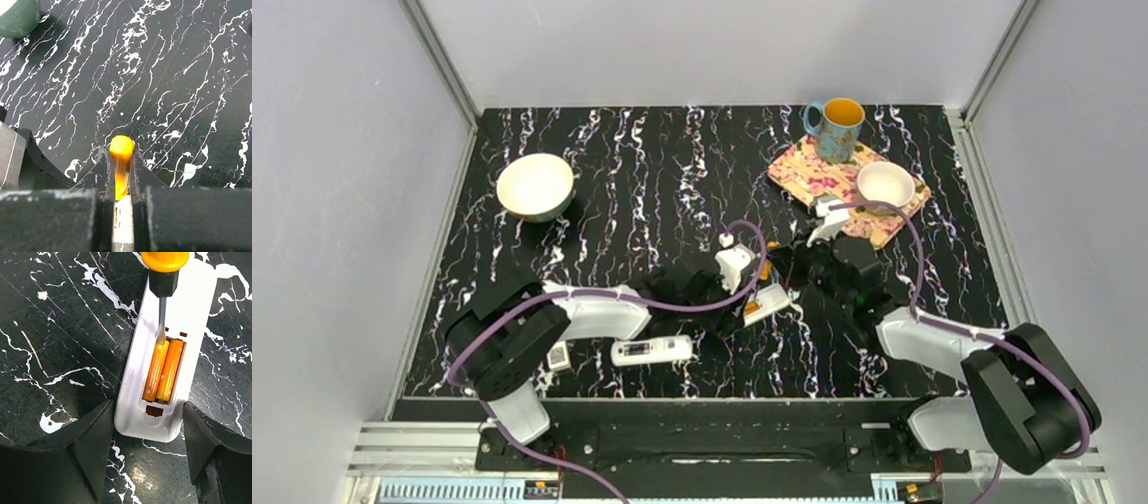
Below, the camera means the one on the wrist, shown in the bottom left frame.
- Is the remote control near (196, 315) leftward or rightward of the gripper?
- Right.
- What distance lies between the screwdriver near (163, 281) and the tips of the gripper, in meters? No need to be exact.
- Roughly 0.09 meters.
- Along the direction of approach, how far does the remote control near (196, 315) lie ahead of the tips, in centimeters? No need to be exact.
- Roughly 4 centimeters.
